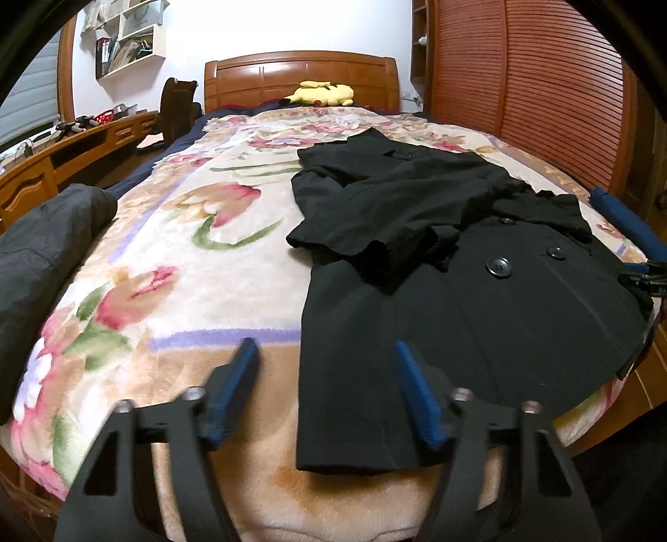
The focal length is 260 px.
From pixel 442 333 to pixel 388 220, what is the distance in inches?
4.50

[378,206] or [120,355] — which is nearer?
[120,355]

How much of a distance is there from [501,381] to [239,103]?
1.940 m

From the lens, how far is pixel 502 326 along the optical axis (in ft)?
0.452

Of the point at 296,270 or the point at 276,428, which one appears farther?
the point at 296,270

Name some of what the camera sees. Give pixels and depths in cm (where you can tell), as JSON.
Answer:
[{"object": "floral blanket", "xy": [200, 267], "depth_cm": 20.3}, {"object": "slatted wardrobe", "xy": [542, 84]}, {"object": "headboard", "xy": [300, 75], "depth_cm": 137.1}, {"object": "yellow plush toy", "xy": [321, 94], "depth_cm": 132.6}, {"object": "black buttoned coat", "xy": [459, 300], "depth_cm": 16.3}, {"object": "dark grey jacket", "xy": [38, 259]}]

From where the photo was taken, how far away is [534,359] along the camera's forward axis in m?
0.113

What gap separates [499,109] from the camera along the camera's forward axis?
825mm

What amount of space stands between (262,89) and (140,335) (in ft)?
6.113

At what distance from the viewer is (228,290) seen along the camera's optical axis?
0.588ft

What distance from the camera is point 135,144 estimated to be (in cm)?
112.2

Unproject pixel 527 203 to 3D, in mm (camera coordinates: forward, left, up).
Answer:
(309, -325, 127)

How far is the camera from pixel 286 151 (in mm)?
533

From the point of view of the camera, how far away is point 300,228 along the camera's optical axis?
0.223 m

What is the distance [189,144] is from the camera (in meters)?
0.791

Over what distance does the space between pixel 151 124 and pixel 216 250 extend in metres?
1.861

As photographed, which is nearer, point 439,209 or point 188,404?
point 188,404

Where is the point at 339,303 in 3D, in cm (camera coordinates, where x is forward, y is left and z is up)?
(15.7, -0.8, -1.3)
